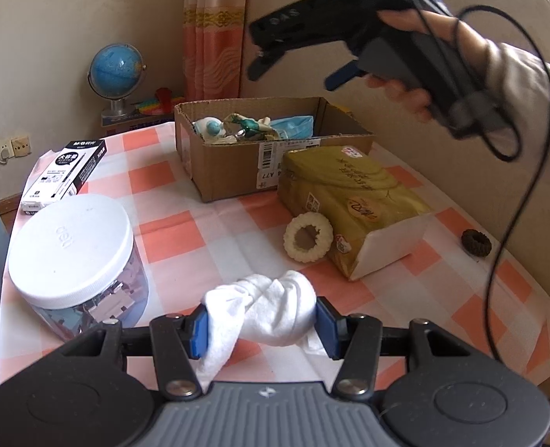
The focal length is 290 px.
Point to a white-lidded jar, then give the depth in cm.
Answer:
(71, 252), 15.2 cm

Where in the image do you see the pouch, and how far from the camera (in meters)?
(248, 125), 0.288 meters

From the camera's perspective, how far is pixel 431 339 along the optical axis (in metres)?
0.081

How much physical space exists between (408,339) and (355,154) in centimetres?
25.3

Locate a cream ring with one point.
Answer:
(308, 237)

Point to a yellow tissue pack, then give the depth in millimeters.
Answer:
(352, 201), 236 millimeters

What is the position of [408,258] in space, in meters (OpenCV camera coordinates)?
(0.140, 0.035, 0.281)

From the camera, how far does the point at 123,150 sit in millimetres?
382

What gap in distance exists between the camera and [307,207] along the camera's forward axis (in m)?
0.277

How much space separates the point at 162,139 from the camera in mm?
411

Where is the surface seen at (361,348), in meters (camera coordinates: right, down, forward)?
(0.026, 0.037, 0.079)

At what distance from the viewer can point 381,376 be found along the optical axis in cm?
18.2

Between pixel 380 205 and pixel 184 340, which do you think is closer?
pixel 184 340

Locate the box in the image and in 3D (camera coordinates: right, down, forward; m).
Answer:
(231, 166), at (-0.044, -0.058, 0.288)

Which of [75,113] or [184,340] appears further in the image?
[75,113]

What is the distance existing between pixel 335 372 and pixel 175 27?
1.296 metres

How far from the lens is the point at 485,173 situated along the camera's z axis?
33.7 cm

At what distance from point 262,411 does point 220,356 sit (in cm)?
7.0

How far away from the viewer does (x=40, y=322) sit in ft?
0.569

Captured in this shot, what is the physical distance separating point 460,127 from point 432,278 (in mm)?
161

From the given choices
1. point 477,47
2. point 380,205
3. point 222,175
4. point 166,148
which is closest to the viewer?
point 477,47

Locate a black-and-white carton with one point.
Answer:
(63, 174)

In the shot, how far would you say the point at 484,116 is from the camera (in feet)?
0.472
